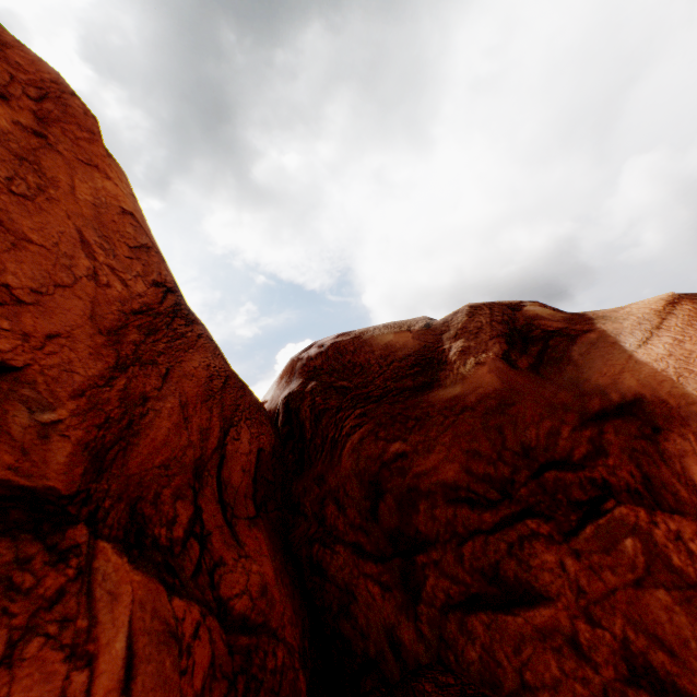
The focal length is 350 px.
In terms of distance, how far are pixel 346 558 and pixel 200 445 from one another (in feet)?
15.7

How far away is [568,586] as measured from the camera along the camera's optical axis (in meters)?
6.47

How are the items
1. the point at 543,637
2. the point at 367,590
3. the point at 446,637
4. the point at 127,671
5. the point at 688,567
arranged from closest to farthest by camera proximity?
the point at 127,671, the point at 688,567, the point at 543,637, the point at 446,637, the point at 367,590

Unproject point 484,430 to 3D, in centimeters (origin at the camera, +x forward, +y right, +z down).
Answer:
(872, 340, 206)

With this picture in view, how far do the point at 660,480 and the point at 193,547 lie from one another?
874 centimetres

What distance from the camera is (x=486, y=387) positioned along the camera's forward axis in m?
9.47

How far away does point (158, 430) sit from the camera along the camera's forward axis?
22.7 feet

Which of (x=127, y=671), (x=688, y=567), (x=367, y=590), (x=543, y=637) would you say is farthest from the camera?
(x=367, y=590)

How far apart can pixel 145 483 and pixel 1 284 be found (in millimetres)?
4052

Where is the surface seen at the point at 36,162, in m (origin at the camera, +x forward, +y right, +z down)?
(7.25, -6.46, -3.85)

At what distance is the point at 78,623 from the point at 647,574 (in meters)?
8.42

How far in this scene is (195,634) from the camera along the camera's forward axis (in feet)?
17.0

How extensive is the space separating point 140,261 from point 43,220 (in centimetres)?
208

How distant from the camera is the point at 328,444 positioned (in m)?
11.1

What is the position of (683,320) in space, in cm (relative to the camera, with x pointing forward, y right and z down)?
(793, 761, -63)

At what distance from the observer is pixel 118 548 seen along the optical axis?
4.75 meters

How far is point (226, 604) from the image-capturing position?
6.40 m

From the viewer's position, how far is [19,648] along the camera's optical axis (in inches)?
129

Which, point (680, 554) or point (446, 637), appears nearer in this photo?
point (680, 554)

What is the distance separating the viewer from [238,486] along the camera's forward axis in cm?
905

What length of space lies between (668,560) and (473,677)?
4.22 m

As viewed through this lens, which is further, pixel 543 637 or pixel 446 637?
pixel 446 637

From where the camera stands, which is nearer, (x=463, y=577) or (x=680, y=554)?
(x=680, y=554)
